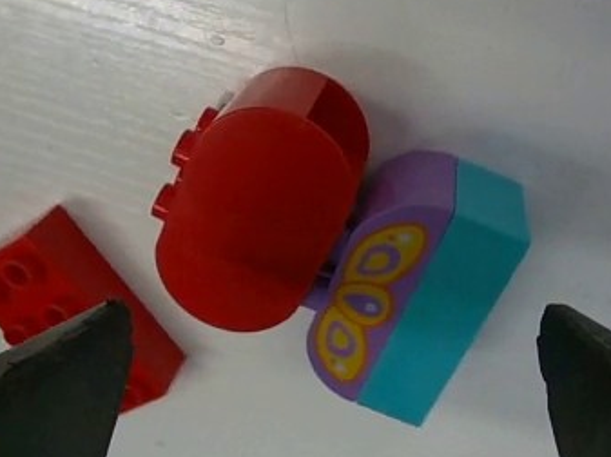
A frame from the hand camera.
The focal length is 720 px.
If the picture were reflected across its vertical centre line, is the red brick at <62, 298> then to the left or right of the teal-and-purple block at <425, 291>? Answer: right
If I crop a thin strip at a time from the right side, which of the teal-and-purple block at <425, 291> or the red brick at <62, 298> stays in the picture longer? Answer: the red brick
